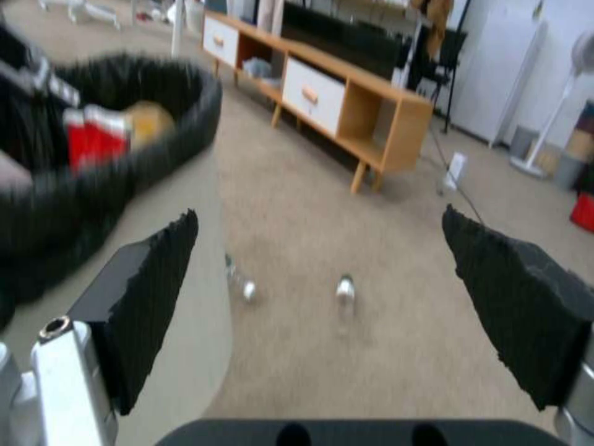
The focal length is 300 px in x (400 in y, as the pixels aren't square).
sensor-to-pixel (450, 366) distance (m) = 0.79
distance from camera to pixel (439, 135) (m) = 3.10
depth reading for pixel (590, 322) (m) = 0.07
